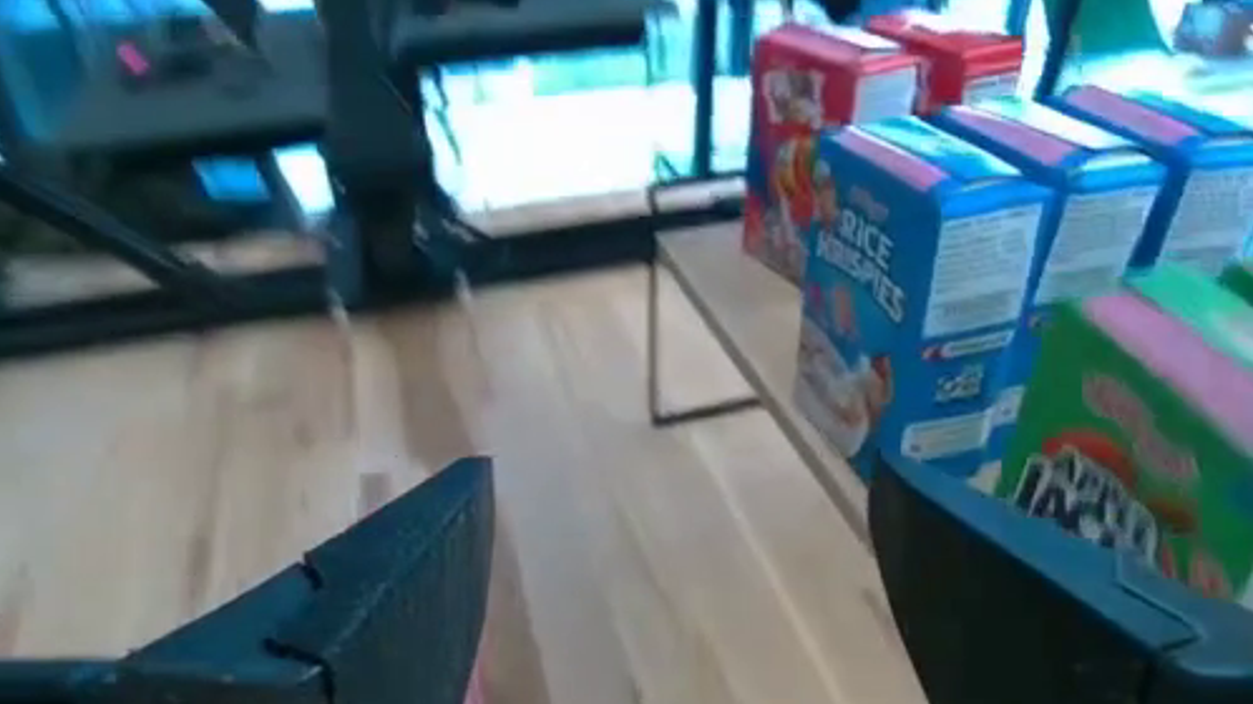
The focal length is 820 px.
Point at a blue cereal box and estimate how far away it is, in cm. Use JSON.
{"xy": [932, 209], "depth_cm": 24.4}
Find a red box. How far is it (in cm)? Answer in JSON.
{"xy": [977, 59], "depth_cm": 38.8}
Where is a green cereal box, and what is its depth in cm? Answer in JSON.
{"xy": [1206, 451], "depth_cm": 16.2}
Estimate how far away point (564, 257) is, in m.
0.773
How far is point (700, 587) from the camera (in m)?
0.462
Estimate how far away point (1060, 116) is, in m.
0.290
